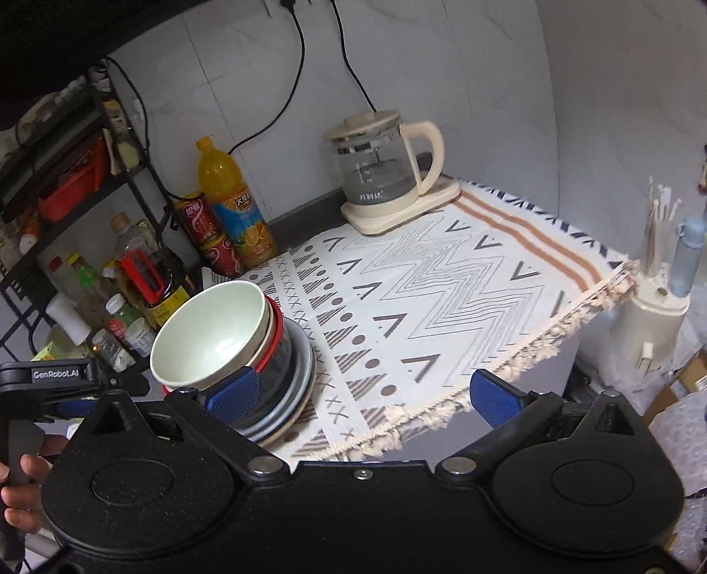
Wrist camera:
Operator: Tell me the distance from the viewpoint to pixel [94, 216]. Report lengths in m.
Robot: It's about 0.496 metres away.
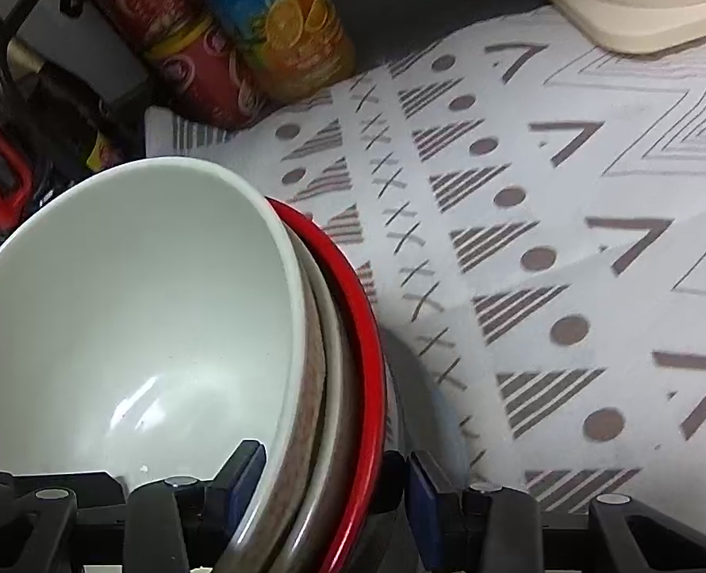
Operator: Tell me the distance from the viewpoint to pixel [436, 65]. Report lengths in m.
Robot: It's about 0.392 metres away.
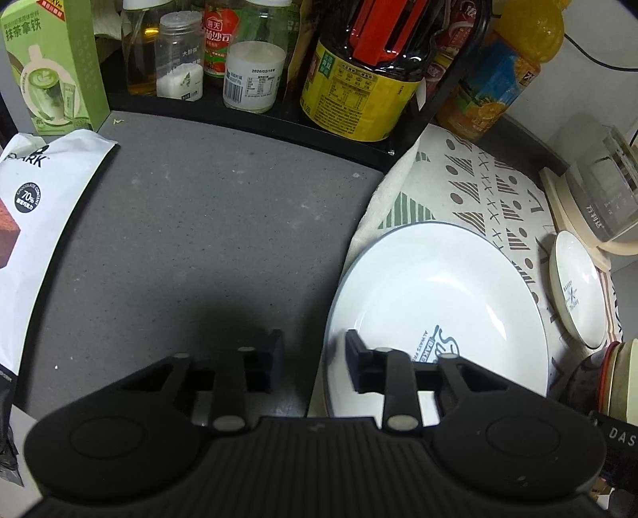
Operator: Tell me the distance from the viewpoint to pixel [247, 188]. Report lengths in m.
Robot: It's about 0.234 metres away.
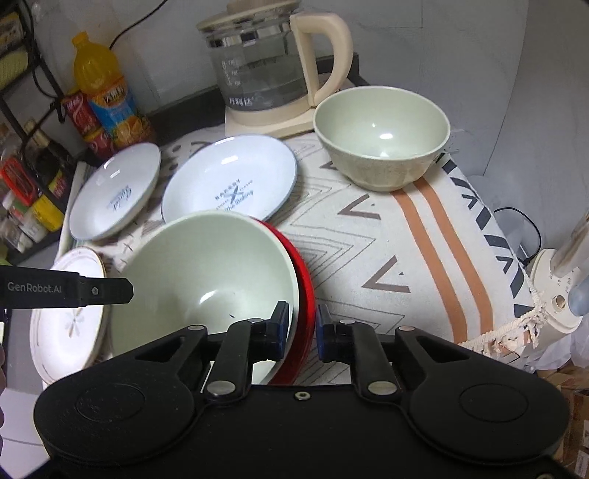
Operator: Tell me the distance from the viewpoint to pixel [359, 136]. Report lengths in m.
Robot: It's about 0.325 metres away.
